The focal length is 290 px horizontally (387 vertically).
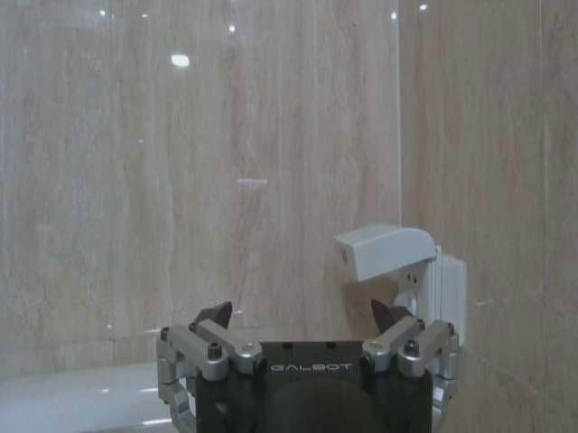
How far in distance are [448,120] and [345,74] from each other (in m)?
0.162

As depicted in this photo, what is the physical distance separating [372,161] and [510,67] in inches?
7.32

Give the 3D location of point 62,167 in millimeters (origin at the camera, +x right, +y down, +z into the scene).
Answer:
(-308, -55, 387)

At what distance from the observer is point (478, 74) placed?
0.374 meters

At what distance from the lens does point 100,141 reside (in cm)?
39.7

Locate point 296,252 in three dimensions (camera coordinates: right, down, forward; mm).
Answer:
(7, 33, 420)

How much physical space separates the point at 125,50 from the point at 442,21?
0.464m

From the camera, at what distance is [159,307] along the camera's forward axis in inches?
15.25

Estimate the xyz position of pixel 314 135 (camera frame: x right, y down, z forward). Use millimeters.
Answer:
(35, -97, 441)

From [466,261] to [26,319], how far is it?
57.7cm

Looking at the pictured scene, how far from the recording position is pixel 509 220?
33.5 cm

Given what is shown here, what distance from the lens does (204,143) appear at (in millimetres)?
416

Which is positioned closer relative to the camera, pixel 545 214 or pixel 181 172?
pixel 545 214

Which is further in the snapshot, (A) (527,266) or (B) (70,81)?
(B) (70,81)

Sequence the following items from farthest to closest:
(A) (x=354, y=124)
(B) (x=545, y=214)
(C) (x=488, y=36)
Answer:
1. (A) (x=354, y=124)
2. (C) (x=488, y=36)
3. (B) (x=545, y=214)

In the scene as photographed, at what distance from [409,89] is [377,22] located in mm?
99

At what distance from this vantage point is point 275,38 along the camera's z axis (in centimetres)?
44.6

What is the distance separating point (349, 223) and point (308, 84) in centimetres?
17.2

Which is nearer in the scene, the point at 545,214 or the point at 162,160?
the point at 545,214

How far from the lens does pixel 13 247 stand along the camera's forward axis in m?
0.370

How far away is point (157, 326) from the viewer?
386mm

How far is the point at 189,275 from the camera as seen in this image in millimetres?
396

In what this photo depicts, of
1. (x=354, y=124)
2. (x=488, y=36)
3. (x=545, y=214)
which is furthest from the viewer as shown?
(x=354, y=124)
